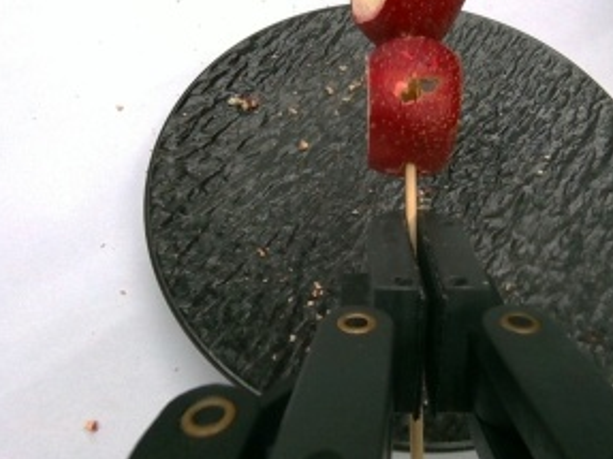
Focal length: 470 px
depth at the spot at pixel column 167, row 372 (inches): 7
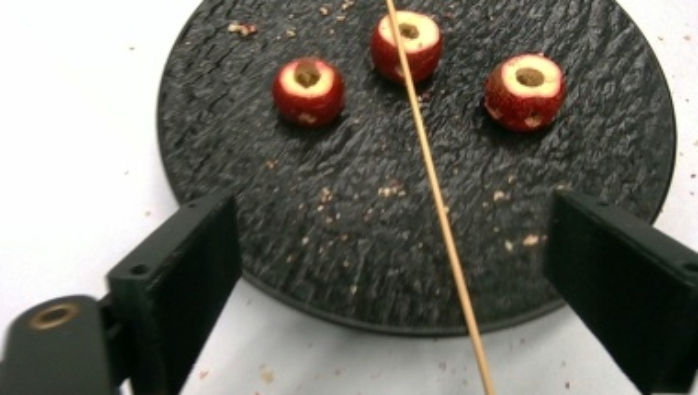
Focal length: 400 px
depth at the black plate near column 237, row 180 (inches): 6
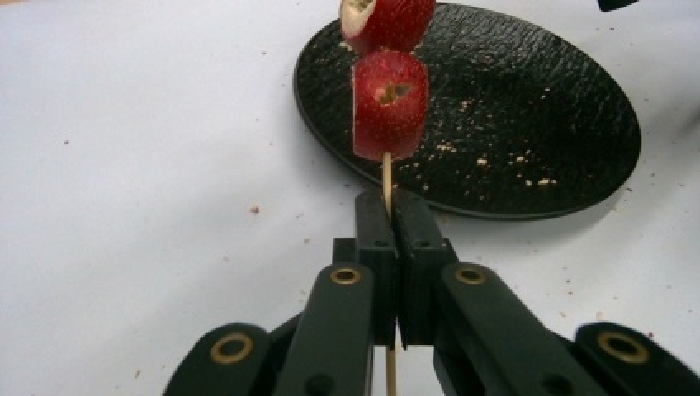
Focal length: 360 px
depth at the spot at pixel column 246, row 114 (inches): 9
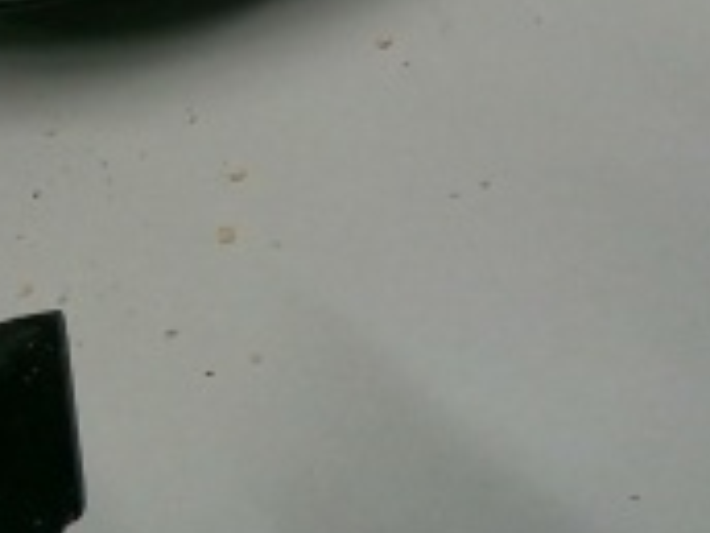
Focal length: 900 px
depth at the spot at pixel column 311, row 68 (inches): 7
